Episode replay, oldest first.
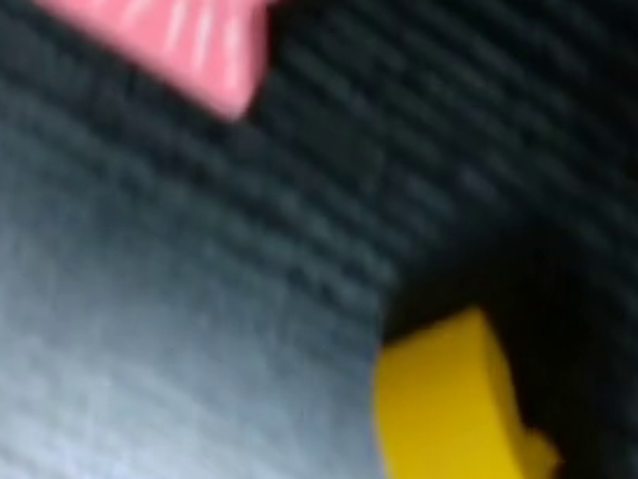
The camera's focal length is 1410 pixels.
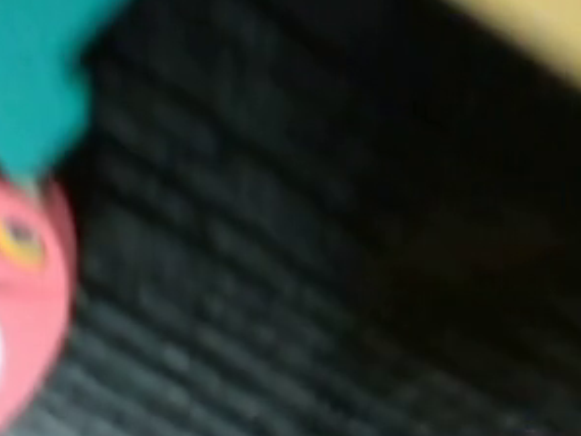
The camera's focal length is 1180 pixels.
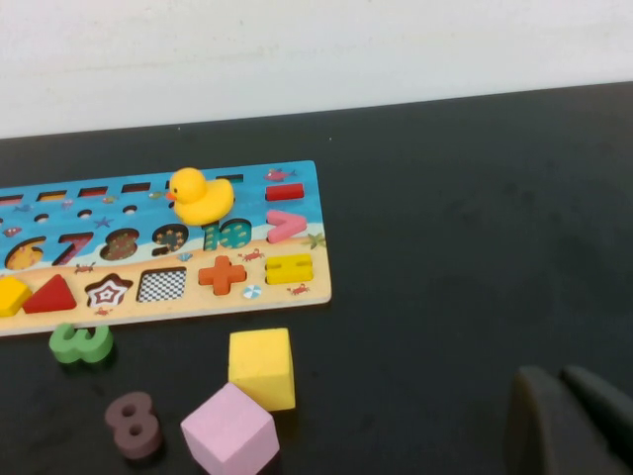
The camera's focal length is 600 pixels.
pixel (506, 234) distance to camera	18.6 inches.
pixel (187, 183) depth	18.5 inches.
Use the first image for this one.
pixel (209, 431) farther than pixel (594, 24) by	0.8 inches.
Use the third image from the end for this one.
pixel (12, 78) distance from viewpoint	5.7 inches.
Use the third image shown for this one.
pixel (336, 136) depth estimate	23.7 inches.
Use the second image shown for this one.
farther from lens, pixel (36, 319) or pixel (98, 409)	Pixel (98, 409).
